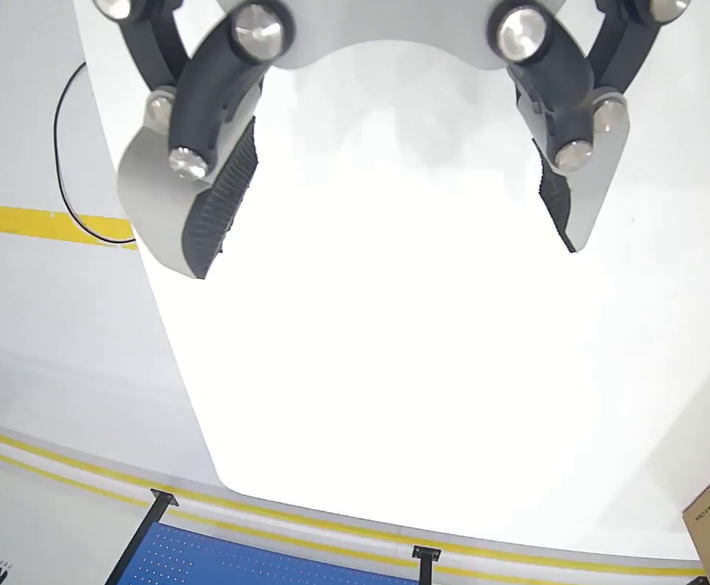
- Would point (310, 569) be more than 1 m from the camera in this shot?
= Yes.
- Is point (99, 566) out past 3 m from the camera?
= No.
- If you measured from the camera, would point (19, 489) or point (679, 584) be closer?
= point (679, 584)
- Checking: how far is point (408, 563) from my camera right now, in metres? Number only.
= 1.74
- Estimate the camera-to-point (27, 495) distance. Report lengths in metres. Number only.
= 2.07
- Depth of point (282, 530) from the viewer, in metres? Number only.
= 1.82
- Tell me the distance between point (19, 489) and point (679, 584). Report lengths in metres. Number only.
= 3.64
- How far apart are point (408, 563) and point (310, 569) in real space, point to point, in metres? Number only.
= 0.53
